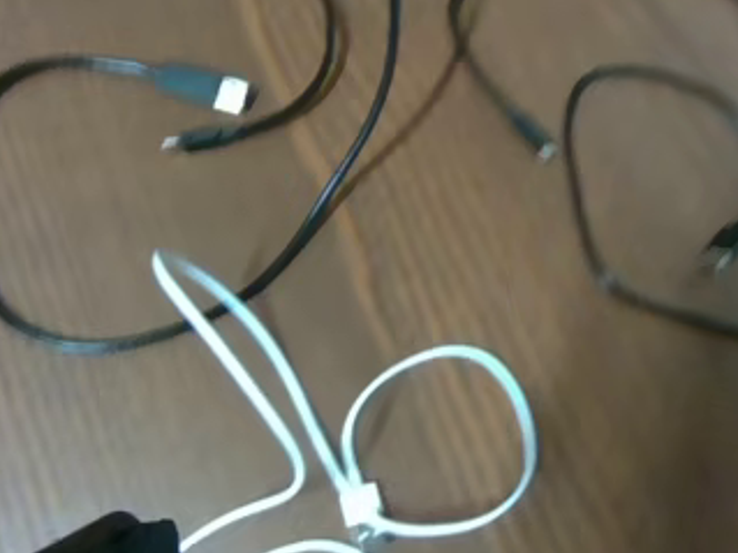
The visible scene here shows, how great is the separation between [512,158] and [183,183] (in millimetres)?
156

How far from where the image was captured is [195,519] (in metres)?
0.314

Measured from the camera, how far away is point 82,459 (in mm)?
320

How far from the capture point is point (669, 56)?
40.6cm

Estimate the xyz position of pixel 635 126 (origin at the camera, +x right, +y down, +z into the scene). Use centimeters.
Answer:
(14.3, -8.2, 38.9)

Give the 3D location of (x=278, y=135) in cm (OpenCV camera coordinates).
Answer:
(-4.1, -6.7, 37.3)

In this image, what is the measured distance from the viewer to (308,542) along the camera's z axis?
310mm

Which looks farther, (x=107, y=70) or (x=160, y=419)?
(x=107, y=70)

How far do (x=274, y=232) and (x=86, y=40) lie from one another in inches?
5.09

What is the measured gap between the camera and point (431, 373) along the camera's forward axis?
33.8 cm

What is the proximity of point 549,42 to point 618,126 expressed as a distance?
60mm

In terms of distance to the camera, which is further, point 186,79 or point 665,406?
point 186,79

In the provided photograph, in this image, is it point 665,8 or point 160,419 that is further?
point 665,8

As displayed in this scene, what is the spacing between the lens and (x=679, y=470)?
0.328 metres

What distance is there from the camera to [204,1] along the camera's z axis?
1.299ft

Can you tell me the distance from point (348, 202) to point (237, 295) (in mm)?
67

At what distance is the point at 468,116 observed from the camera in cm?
38.4
